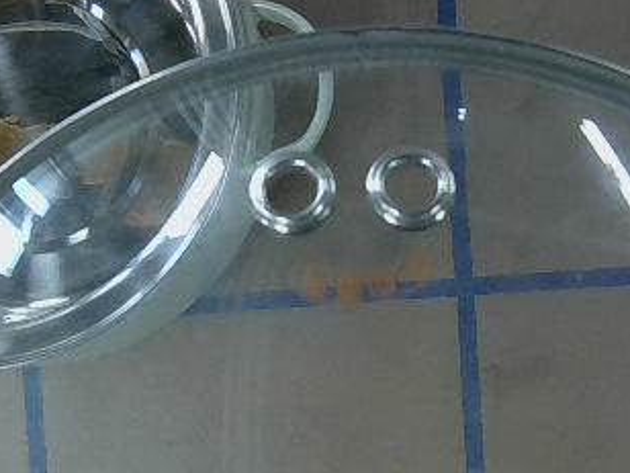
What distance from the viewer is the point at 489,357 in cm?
50.4

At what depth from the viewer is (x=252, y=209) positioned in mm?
260

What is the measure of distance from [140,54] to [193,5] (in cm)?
9.4

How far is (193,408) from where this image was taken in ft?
1.50

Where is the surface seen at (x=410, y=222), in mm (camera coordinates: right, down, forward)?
(28, -4, 284)

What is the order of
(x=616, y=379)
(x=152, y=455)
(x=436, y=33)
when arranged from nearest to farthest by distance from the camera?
1. (x=436, y=33)
2. (x=152, y=455)
3. (x=616, y=379)

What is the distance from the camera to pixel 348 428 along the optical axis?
19.61 inches

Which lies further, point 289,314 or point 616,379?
point 616,379

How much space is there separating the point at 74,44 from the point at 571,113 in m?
0.35

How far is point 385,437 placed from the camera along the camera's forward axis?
0.50 metres

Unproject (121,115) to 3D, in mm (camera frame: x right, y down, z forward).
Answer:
(-40, -25, 198)

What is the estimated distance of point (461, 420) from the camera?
0.50 m

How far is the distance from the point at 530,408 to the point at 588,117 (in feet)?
1.10

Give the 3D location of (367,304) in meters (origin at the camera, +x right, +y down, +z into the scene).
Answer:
(0.028, 0.036, 0.505)

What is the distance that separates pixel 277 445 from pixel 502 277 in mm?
153

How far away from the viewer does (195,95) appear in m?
0.20

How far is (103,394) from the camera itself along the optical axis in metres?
0.43

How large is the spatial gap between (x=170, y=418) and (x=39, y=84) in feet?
0.60

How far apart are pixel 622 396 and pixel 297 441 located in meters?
0.18

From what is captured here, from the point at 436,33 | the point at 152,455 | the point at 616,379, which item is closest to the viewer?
the point at 436,33

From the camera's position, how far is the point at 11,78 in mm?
491

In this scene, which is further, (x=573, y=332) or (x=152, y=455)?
(x=573, y=332)
